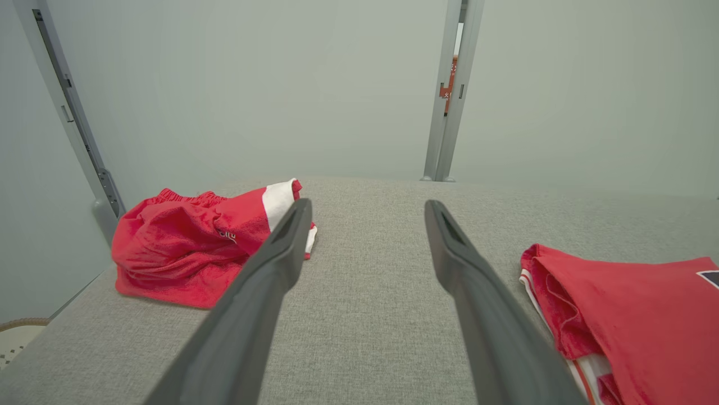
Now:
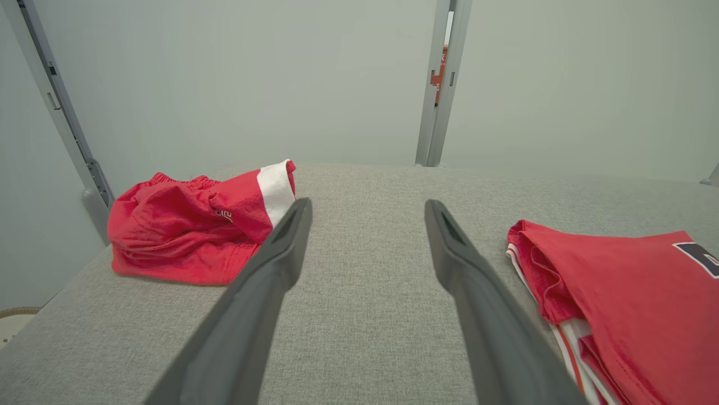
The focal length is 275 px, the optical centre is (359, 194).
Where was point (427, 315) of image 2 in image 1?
[436, 347]
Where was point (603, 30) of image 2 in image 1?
[616, 41]
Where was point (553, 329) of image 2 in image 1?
[569, 365]
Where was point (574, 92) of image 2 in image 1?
[587, 104]
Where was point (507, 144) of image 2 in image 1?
[518, 157]
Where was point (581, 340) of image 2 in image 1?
[600, 379]
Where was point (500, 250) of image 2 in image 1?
[513, 275]
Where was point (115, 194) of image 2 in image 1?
[125, 205]
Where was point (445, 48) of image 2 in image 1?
[454, 59]
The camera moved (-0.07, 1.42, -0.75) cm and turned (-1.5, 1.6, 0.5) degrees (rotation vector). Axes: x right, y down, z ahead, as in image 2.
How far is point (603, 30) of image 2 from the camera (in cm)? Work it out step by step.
Same point in image 1: (616, 41)
Lens distortion: too large to triangulate
Depth ≈ 64.5 cm
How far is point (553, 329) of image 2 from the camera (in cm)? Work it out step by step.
Same point in image 1: (569, 365)
Lens distortion: too large to triangulate
Depth ≈ 21.7 cm
